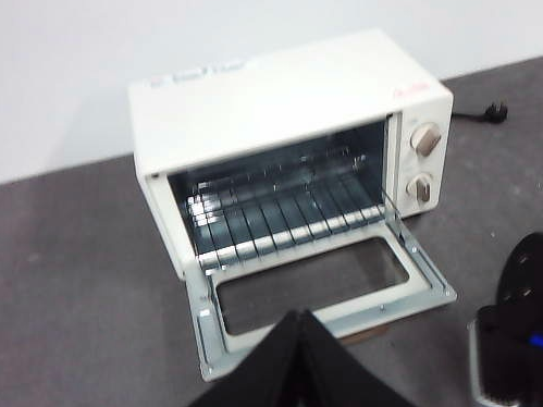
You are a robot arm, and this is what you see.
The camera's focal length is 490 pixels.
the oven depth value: 0.608 metres
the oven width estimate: 0.357 metres
